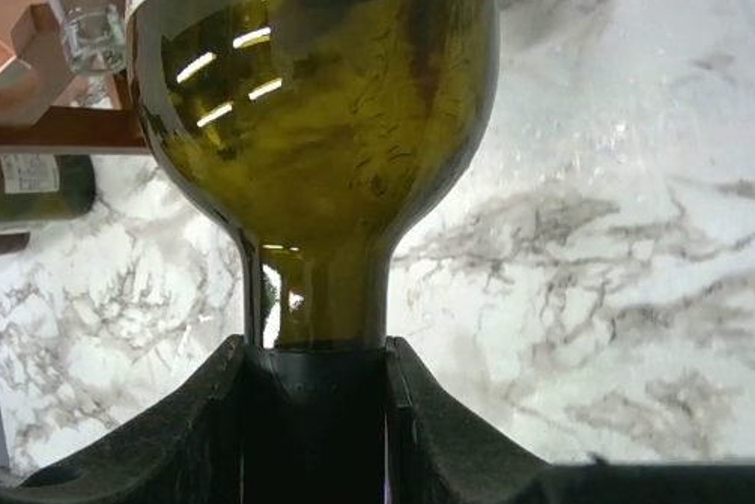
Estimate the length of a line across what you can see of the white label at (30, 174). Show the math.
True span: about 4.3 cm
Endpoints: (3, 174), (57, 174)
Apparent span = 57 - 3 = 54 px
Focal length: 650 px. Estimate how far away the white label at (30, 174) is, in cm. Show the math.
Distance = focal length * true span / apparent span = 650 * 4.3 / 54 = 51.8 cm
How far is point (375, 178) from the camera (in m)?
0.121
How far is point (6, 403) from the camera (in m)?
0.816
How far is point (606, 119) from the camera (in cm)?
28.3
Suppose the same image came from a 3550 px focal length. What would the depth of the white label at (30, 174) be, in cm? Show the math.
Distance = focal length * true span / apparent span = 3550 * 4.3 / 54 = 282.7 cm
